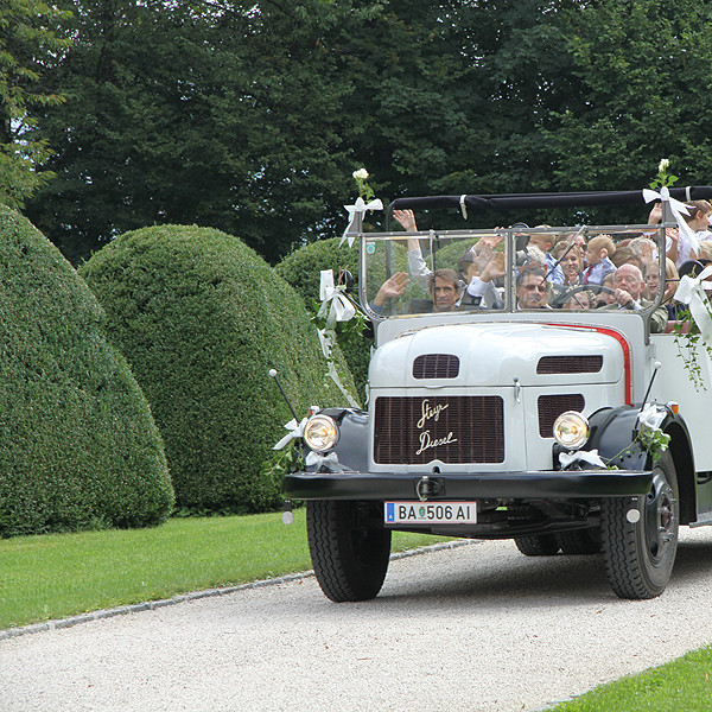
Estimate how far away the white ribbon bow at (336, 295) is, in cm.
1921.7
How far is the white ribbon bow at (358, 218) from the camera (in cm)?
1932.6
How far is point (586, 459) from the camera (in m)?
15.941
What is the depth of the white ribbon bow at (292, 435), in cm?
1759.4
